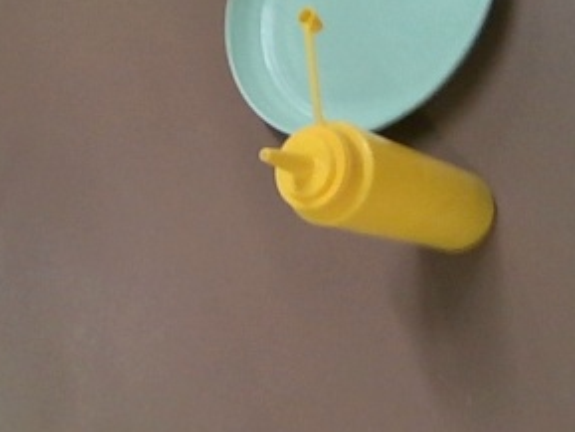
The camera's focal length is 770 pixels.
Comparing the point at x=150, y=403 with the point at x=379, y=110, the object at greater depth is the point at x=150, y=403.
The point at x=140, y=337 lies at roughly 600 mm from the camera.
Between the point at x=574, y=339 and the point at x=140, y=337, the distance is 323 mm.
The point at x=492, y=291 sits 440 mm from the camera.
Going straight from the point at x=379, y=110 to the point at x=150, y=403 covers 281 mm.
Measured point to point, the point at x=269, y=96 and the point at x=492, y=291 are 200 mm apart.
